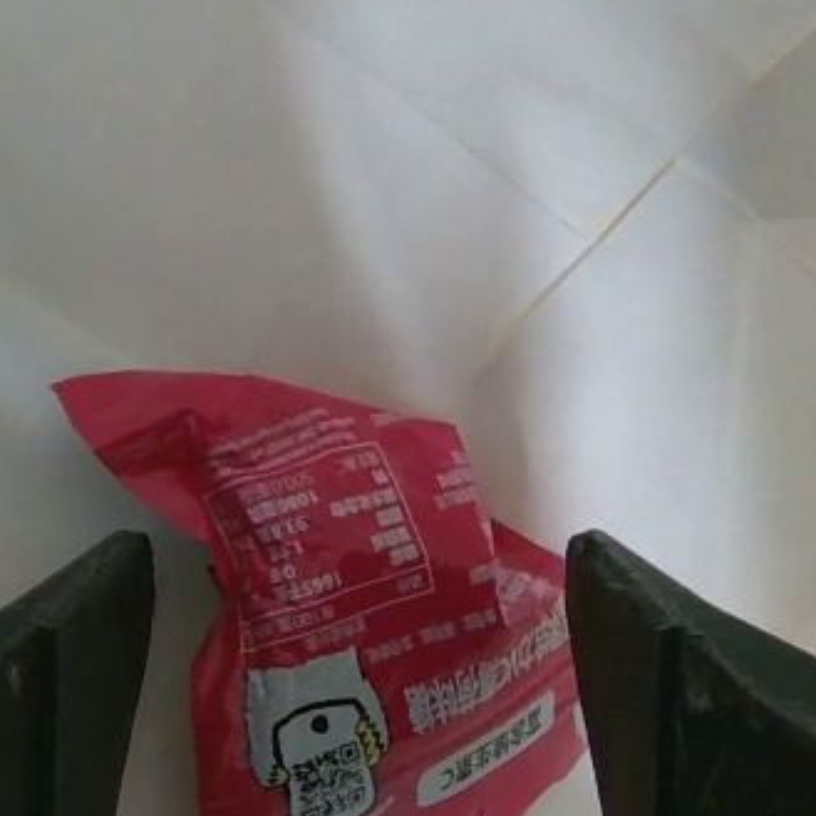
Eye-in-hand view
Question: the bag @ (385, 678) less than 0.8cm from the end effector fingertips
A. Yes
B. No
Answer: B

